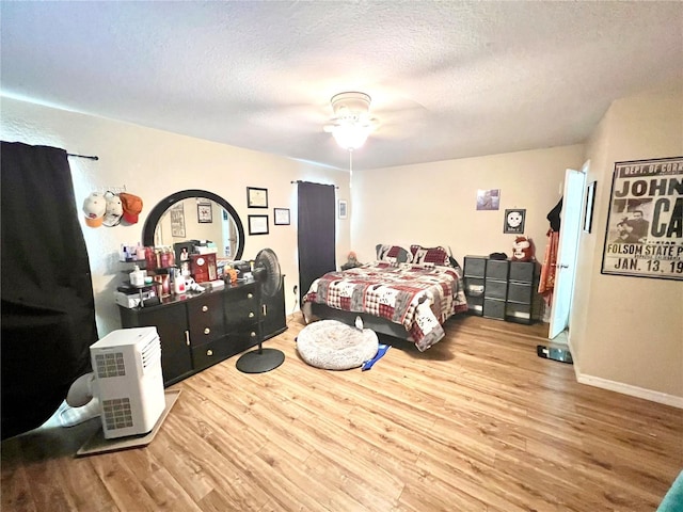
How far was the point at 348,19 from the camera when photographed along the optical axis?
1176 millimetres

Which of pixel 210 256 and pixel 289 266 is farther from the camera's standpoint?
pixel 289 266

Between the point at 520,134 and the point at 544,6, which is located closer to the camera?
the point at 544,6

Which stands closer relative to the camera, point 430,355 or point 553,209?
point 430,355

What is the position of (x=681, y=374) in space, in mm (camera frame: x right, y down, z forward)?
(2460, 861, 2039)

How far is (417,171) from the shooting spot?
461 cm

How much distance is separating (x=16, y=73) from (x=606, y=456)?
160 inches

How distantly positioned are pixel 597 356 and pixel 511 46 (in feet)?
7.95

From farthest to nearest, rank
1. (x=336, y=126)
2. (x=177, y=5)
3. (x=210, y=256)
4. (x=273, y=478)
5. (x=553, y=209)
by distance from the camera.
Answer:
(x=553, y=209)
(x=210, y=256)
(x=336, y=126)
(x=273, y=478)
(x=177, y=5)

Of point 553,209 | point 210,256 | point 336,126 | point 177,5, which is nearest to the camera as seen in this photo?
point 177,5

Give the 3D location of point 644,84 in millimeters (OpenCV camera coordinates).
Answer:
(1941, -1099, 1808)

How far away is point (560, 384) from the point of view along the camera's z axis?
2.37 m

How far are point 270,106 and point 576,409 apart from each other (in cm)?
317

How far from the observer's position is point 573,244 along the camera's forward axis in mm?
3018

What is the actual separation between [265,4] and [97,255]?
233cm

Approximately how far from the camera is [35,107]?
2004mm

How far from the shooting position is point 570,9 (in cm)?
113

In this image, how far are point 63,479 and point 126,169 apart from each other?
87.9 inches

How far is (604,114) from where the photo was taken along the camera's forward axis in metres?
2.31

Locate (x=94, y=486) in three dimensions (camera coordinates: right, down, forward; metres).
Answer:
(-1.34, 1.25, 1.52)

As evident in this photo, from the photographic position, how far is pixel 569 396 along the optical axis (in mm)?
2211

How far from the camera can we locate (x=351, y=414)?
2053mm

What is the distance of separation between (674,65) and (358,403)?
287 centimetres
